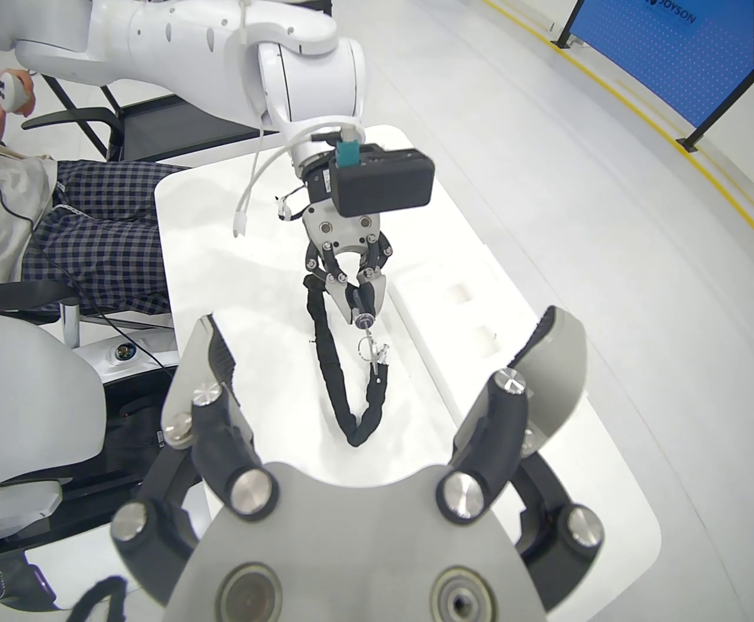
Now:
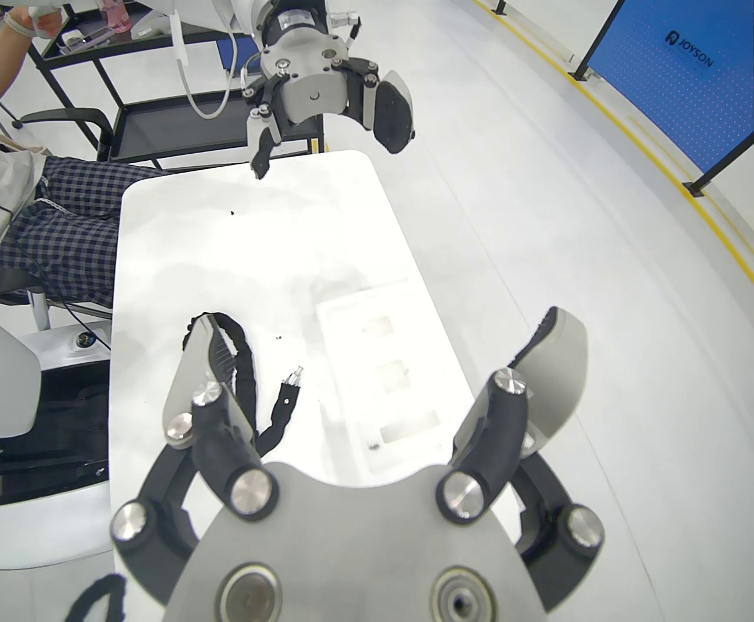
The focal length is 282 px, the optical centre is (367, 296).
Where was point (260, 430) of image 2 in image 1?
[358, 412]
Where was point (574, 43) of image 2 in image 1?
[554, 12]
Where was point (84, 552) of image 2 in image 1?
hidden
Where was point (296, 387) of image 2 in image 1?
[384, 366]
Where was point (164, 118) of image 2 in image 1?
[166, 116]
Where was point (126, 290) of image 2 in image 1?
[182, 287]
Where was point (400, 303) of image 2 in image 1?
[471, 270]
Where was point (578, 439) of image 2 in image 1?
[617, 395]
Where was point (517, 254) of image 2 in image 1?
[532, 223]
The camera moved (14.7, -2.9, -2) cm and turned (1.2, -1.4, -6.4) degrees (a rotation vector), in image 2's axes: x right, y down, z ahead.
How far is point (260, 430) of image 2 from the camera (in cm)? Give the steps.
Same point in image 1: (358, 412)
Lens distortion: small
Corrected for the turn = (358, 412) rotated by (-1.2, 1.4, 6.4) degrees = (352, 417)
Parallax in x = 352 - 260 = 92 px
Pixels from centre = 352 - 367 = -15 px
Depth = (focal length · move right - pixels from centre · move ahead) / parallax = (282 · 14.7 - (-15) · (-2)) / 92 = (4145.4 - 30) / 92 = 4115.4 / 92 = 44.7 cm
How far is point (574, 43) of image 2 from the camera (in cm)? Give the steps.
Same point in image 1: (554, 12)
Lens distortion: too large to triangulate
Depth ≈ 233.3 cm
